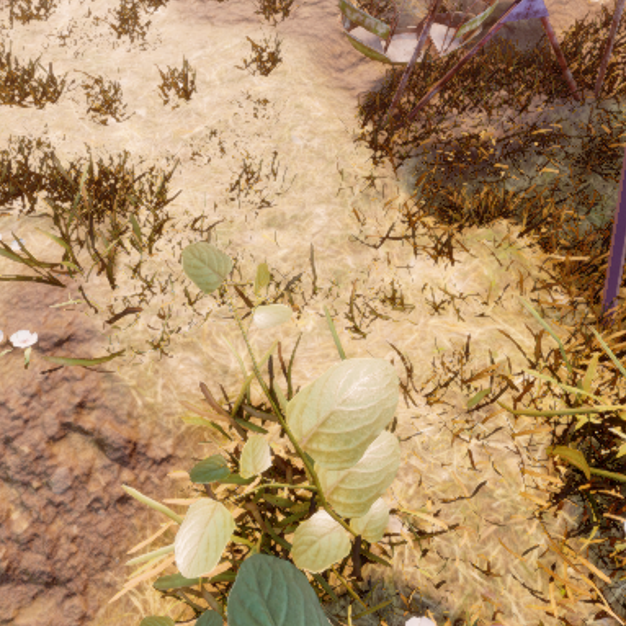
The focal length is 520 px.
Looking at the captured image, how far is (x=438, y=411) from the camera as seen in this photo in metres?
4.56

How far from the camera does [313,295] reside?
5.78 m

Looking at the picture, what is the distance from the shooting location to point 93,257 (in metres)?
5.52

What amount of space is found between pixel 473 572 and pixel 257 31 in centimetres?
833

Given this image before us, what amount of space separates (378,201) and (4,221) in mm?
4642

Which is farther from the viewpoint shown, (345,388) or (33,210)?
(33,210)

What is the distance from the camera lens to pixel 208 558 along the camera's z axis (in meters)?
2.14

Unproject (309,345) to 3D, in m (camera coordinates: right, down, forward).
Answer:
(-0.06, 0.33, 5.75)

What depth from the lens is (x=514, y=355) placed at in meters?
5.09

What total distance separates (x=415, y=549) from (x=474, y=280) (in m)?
2.89

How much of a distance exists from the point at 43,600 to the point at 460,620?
11.4 ft

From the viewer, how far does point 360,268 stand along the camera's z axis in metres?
6.17

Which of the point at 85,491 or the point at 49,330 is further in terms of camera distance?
the point at 49,330

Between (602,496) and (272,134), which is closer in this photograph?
(602,496)

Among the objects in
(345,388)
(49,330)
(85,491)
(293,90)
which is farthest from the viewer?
(293,90)

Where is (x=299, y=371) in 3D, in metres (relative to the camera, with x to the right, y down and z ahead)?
(-0.16, 0.57, 5.42)

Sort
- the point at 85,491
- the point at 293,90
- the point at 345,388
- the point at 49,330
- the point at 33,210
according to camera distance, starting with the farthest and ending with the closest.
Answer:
the point at 293,90, the point at 33,210, the point at 49,330, the point at 85,491, the point at 345,388

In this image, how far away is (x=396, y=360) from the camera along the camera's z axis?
5163mm

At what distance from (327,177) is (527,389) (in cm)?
371

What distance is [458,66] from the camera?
21.4ft

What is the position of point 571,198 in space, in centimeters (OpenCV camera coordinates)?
(354, -163, 749)

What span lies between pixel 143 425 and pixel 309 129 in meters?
4.66

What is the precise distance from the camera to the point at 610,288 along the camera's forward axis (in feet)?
18.2
